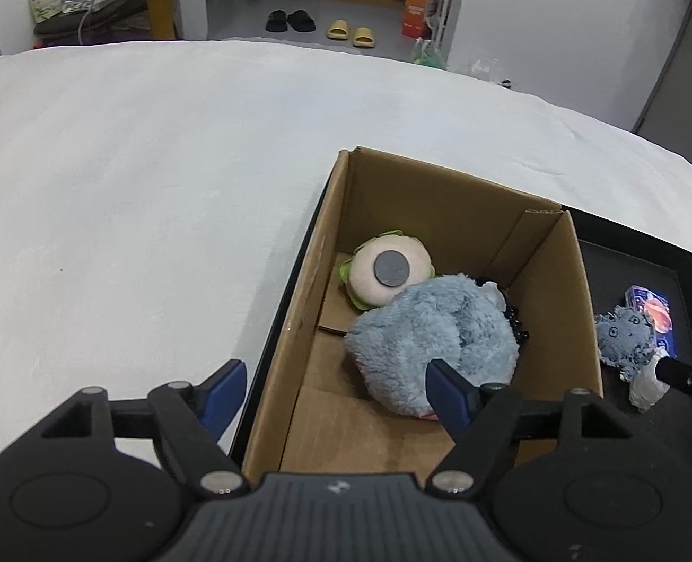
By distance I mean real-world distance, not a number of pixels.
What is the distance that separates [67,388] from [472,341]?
26.7 centimetres

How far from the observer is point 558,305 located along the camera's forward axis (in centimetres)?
21.2

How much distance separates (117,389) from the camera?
0.228m

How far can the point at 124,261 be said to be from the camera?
289mm

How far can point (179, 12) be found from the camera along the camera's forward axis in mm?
1246

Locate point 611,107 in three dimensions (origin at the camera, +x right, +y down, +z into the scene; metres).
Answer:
(1.108, -0.710, 1.256)

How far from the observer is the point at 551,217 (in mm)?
230

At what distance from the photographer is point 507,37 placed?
1.170m

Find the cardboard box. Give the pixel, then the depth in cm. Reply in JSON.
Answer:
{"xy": [299, 301], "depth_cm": 16.4}

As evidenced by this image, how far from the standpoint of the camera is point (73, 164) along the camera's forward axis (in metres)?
0.360

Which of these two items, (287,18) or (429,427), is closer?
(429,427)

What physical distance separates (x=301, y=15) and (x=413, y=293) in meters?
1.980

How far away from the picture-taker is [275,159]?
0.380 m

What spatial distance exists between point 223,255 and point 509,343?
21.8 centimetres

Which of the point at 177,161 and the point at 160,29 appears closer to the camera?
the point at 177,161

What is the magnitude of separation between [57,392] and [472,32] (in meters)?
1.539

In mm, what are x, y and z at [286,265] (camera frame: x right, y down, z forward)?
(-46, -12, 302)

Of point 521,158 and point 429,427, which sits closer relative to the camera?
point 429,427
